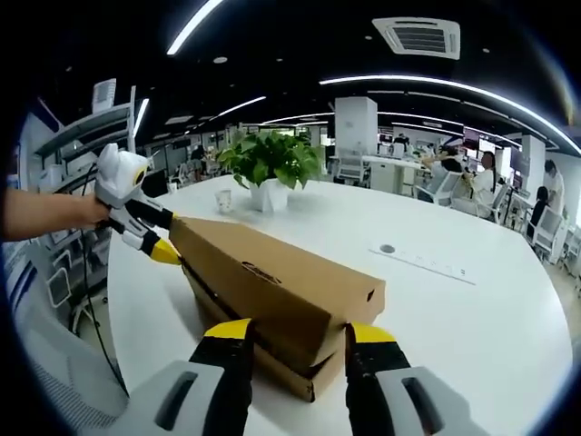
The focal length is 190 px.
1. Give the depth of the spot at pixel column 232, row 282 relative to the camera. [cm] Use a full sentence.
The camera sees the spot at pixel column 232, row 282 at a depth of 13.9 centimeters.
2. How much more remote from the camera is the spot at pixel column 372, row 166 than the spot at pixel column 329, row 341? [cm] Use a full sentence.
The extra depth of the spot at pixel column 372, row 166 over the spot at pixel column 329, row 341 is 275.9 centimeters.
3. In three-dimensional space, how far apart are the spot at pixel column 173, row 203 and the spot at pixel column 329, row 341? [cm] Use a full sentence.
Between the spot at pixel column 173, row 203 and the spot at pixel column 329, row 341, the distance is 116.7 centimeters.
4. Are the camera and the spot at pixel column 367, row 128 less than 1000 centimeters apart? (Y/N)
Y.
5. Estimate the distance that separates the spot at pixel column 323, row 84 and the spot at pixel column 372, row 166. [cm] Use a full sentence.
The estimated distance from the spot at pixel column 372, row 166 to the spot at pixel column 323, row 84 is 252.9 centimeters.
